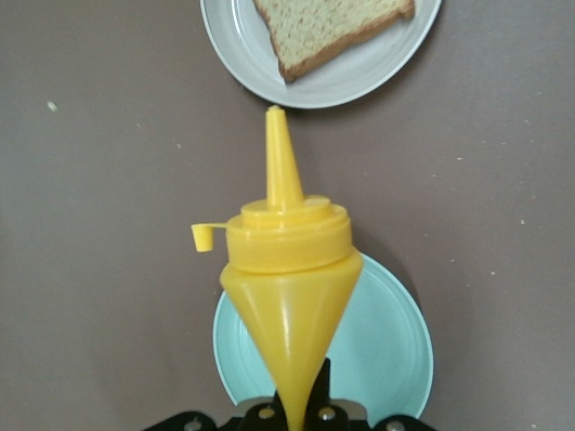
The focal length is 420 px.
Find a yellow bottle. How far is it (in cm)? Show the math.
Position in the image: (289, 294)
Opposite edges: (240, 315), (362, 267)
Size in pixels = sqrt((362 - 240)^2 + (315 - 267)^2) = 131 px
Actual size ≈ 3.8 cm
Distance = focal length * actual size / size in pixels = 420 * 3.8 / 131 = 12.2 cm
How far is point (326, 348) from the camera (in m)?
0.124
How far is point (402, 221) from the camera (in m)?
0.349
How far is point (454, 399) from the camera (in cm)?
35.7
